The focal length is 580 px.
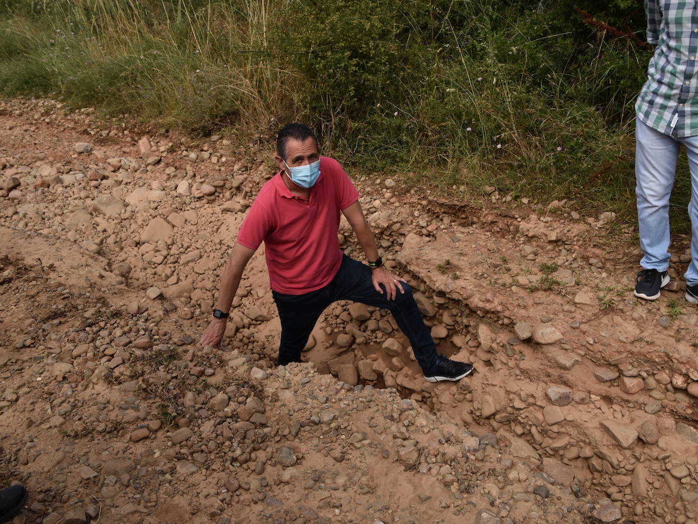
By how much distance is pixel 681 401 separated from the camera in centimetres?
310

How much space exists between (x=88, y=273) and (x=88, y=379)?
1314mm

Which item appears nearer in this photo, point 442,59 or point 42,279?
point 42,279

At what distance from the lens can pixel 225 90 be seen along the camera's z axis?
18.1ft

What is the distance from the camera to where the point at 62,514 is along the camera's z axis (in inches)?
96.0

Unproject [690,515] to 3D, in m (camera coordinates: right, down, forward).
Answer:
(1.64, 1.22, 2.79)

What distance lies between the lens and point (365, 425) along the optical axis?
3.13m

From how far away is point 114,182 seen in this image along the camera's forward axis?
17.4ft

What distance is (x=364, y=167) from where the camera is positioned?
4923mm

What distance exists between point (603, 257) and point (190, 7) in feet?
17.8

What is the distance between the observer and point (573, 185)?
4.14 m

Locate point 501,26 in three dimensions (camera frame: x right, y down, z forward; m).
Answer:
(1.34, -2.07, 5.08)

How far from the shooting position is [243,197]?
506 centimetres

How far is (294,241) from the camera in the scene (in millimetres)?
3183

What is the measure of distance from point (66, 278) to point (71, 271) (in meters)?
0.11

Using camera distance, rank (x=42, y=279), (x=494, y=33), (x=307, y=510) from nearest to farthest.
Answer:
1. (x=307, y=510)
2. (x=42, y=279)
3. (x=494, y=33)

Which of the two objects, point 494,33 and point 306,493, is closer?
point 306,493

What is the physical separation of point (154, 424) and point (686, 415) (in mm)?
2781

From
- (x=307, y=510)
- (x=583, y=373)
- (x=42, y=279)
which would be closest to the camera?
(x=307, y=510)

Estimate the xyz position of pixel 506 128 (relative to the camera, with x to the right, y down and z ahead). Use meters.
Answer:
(1.22, -1.03, 4.46)

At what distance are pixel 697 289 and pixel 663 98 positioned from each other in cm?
109

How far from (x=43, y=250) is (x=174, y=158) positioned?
1575 millimetres

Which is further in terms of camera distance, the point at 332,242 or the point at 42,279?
the point at 42,279
